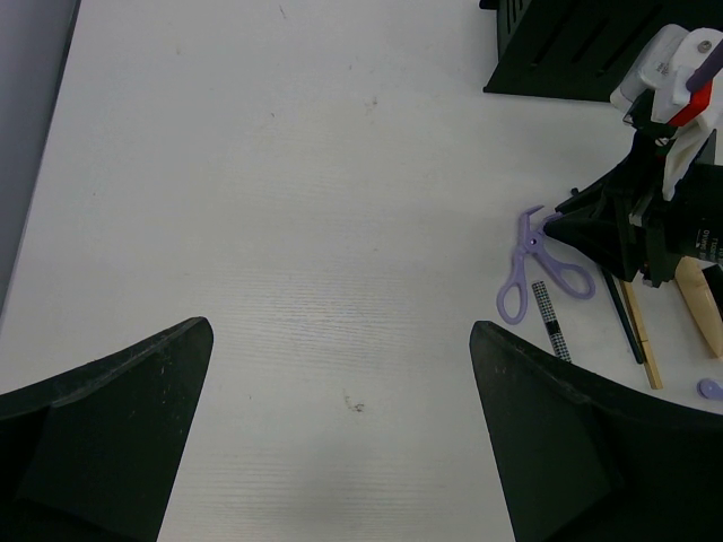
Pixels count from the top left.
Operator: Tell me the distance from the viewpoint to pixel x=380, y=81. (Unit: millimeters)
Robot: About 419 millimeters
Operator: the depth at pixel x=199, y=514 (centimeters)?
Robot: About 32.4 centimeters
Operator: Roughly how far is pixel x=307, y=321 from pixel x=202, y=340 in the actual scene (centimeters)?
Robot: About 21.9 centimeters
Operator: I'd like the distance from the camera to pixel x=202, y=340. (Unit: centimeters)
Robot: About 14.3 centimeters
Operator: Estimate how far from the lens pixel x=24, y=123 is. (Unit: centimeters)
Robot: About 39.2 centimeters
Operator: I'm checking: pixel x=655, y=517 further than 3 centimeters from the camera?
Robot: Yep
